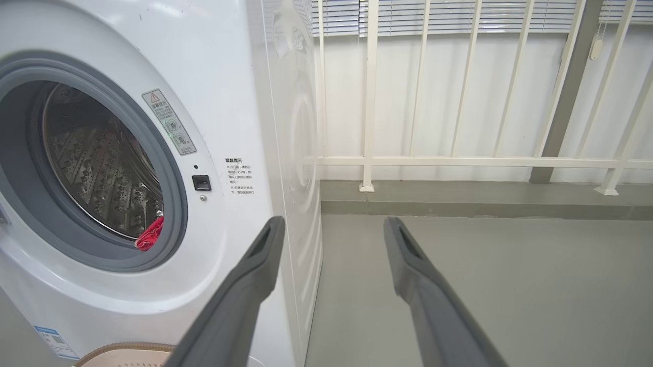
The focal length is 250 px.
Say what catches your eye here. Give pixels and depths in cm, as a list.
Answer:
- low step (459,199): 118.8 cm
- white railing (459,162): 122.0 cm

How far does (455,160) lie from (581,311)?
757 mm

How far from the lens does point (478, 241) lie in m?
1.00

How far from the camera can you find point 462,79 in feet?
3.77

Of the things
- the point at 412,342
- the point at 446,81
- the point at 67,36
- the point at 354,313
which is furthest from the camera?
the point at 446,81

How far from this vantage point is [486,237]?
102.7cm

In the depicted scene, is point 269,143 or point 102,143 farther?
point 102,143

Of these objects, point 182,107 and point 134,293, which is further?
point 134,293

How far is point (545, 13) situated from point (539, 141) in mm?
557

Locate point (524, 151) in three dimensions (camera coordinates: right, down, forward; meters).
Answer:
(1.063, -0.287, 1.296)

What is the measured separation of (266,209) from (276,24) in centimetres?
23.7

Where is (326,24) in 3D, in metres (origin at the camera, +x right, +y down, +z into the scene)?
(0.008, -0.805, 1.095)

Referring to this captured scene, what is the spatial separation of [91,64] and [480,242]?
120.0cm

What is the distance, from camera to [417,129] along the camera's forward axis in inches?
49.69

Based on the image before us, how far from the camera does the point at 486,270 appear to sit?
0.86 m

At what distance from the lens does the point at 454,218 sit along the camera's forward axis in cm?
117.5

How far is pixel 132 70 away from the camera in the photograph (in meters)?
0.29

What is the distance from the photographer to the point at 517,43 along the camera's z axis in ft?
3.47
